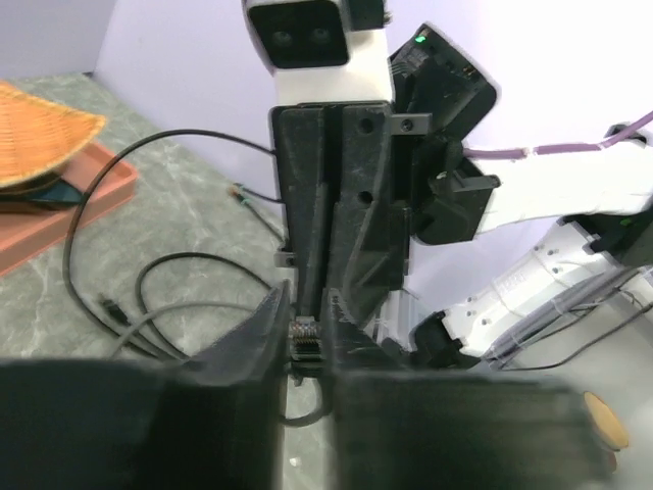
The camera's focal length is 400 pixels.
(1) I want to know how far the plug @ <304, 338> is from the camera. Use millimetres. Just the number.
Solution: 150
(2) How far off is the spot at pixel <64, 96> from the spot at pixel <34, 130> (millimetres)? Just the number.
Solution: 262
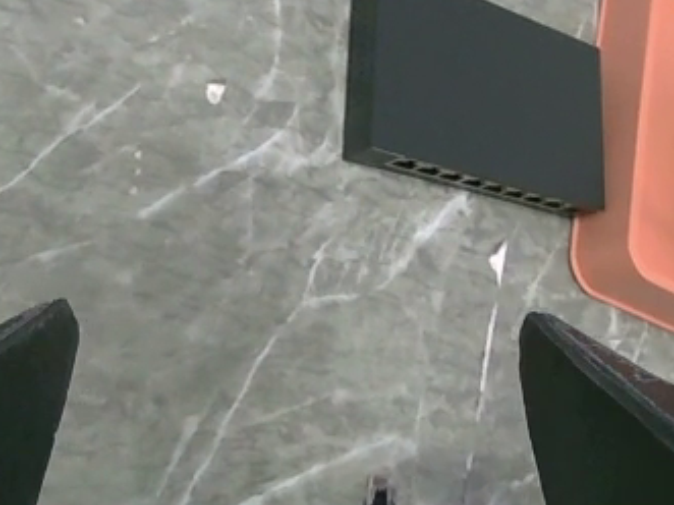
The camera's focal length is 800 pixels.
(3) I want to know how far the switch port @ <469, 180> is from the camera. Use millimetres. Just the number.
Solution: 412
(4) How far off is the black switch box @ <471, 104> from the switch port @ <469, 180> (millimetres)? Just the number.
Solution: 38
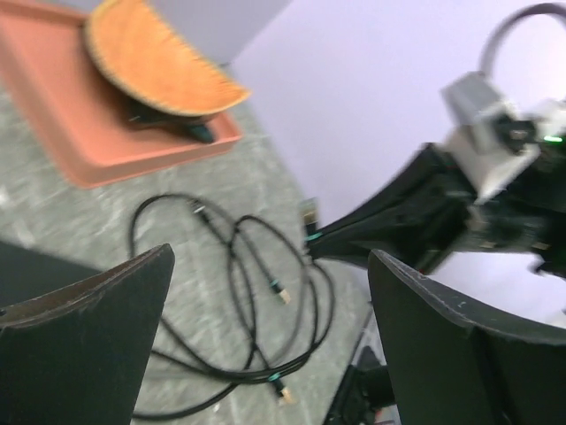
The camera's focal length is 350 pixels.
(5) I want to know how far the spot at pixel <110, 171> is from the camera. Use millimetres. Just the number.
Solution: 385
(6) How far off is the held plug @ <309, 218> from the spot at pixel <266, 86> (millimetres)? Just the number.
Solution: 674
